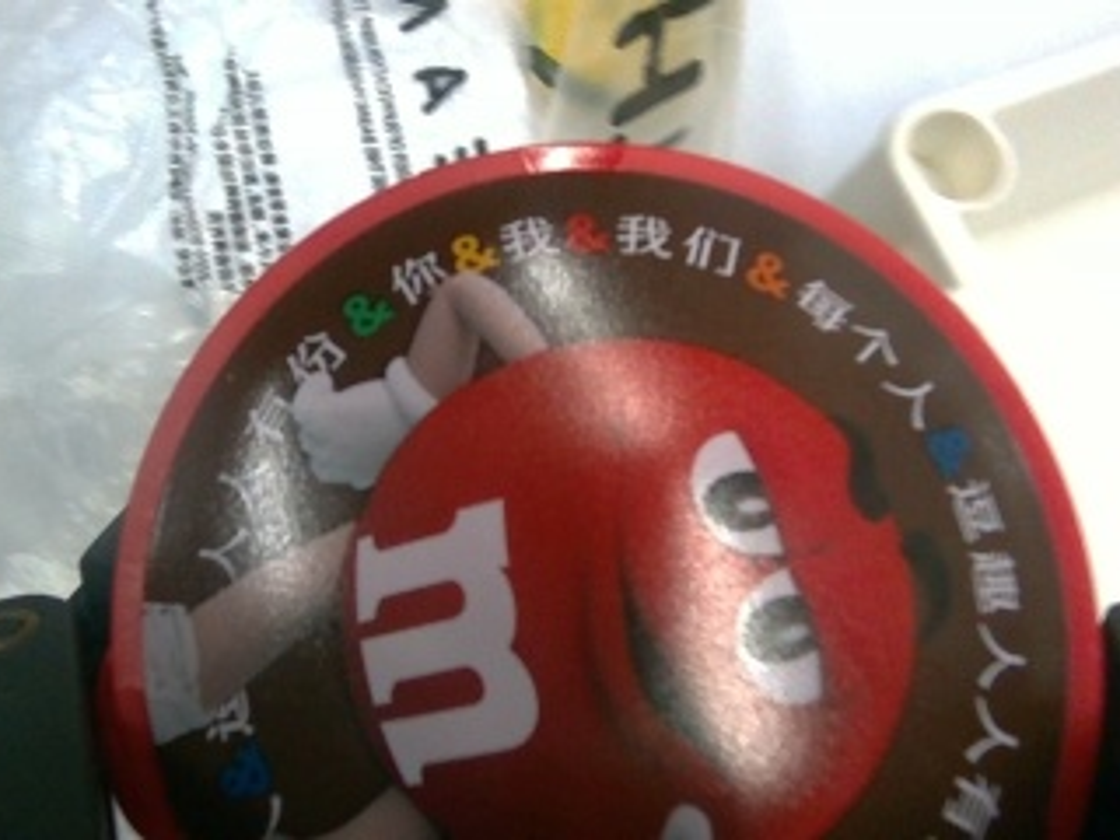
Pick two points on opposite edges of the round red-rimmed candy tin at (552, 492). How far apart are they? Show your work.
Physical size ≈ 5.6 cm
Edges: (136, 490), (1063, 496)
Size in the image = √((1063 − 136)² + (496 − 490)²) = 927 px
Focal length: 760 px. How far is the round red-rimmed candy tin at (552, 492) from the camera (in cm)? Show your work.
Depth = focal length × physical size ÷ size in the image = 760 × 5.6 ÷ 927 = 4.6 cm
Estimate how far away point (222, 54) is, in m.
0.198
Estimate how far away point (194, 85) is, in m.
0.195
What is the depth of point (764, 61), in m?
0.210
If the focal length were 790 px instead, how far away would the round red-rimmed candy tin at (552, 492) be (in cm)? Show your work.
Depth = focal length × physical size ÷ size in the image = 790 × 5.6 ÷ 927 = 4.8 cm
